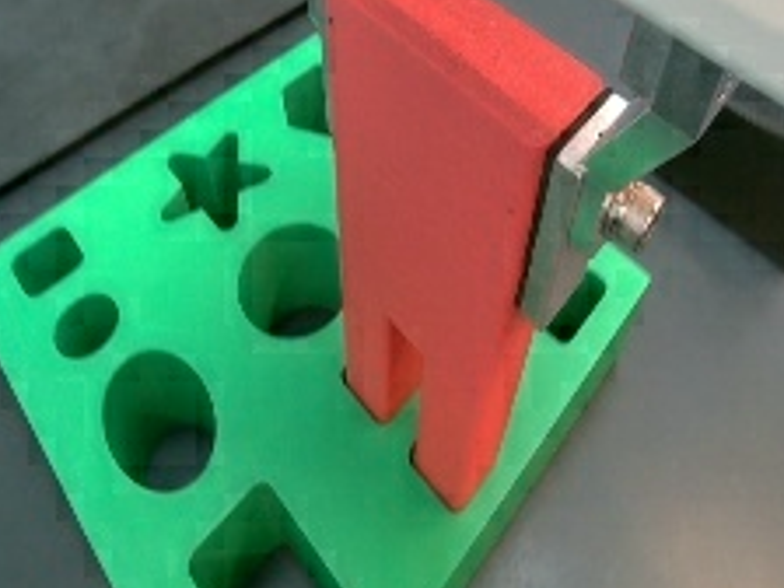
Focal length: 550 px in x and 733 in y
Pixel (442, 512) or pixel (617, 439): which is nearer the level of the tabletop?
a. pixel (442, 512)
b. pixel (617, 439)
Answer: b
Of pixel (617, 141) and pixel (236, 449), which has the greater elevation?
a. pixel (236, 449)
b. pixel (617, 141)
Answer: b
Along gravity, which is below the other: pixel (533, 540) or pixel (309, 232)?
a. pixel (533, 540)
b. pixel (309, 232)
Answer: a
